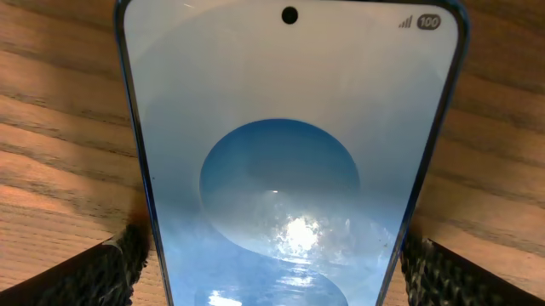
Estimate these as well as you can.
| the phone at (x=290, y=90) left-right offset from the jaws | Right by 5 mm. |
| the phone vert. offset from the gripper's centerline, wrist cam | Up by 57 mm. |
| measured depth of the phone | 62 mm. |
